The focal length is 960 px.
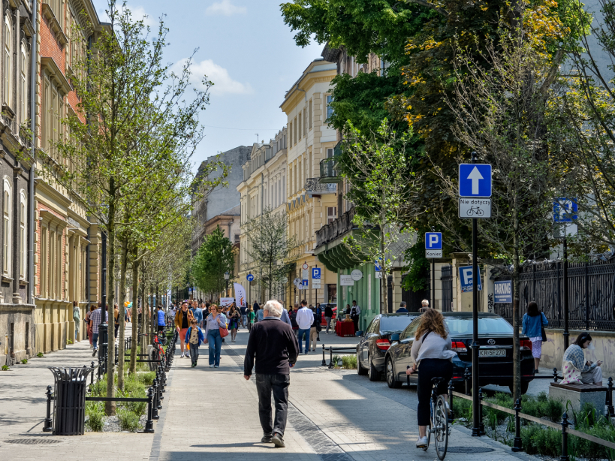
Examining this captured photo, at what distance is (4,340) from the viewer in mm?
23436

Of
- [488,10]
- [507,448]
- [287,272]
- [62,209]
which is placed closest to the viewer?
[507,448]

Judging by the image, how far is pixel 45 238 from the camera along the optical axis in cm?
3258

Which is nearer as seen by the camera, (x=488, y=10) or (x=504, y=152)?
(x=504, y=152)

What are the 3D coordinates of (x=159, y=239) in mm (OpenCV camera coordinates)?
(-2691, 171, 17520)

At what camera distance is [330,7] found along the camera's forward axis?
30263mm

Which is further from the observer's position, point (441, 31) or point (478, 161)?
point (441, 31)

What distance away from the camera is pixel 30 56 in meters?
28.9

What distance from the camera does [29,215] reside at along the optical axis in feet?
94.1

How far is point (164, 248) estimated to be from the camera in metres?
35.4

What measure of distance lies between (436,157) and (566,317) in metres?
7.48

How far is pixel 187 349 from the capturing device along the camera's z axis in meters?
34.0

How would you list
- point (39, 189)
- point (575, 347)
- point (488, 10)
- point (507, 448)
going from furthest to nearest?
point (39, 189) > point (488, 10) > point (575, 347) > point (507, 448)

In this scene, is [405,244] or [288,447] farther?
[405,244]

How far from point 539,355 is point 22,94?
644 inches

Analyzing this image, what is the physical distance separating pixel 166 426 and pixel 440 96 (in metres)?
14.3

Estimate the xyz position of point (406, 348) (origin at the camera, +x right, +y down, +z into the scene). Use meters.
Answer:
(1.82, 2.15, 17.59)

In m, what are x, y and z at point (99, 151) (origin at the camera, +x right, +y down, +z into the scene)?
(-3.02, -1.15, 13.99)

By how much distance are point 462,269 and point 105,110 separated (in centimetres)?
1007

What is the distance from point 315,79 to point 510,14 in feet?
158

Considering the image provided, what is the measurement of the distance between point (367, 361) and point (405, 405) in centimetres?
578

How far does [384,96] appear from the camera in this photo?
31.4 meters

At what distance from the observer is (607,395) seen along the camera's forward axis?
40.7 feet
